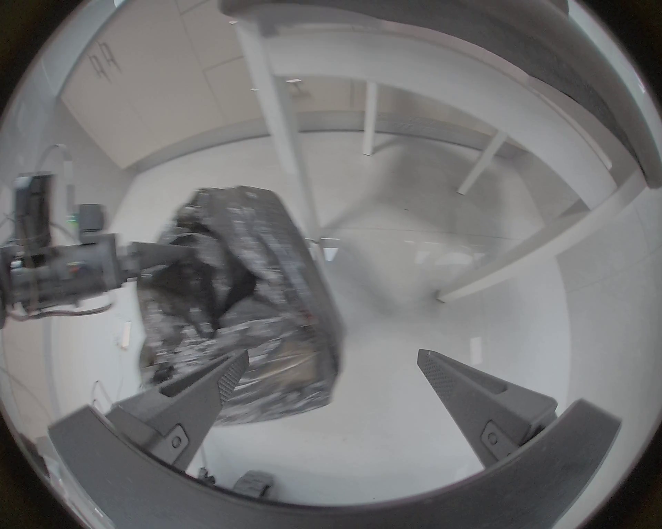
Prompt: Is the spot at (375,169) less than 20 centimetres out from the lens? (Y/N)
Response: N.

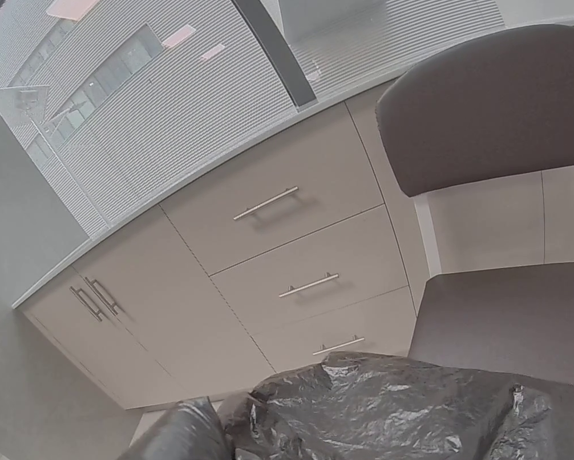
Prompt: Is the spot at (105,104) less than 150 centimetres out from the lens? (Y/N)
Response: Y.

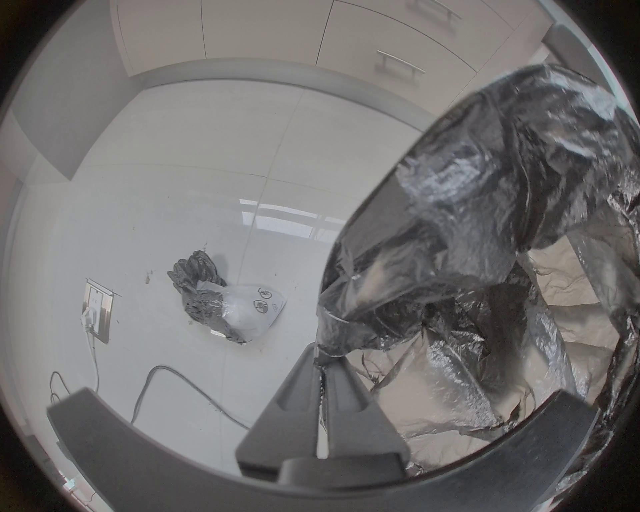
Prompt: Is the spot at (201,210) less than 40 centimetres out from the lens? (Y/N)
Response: Y.

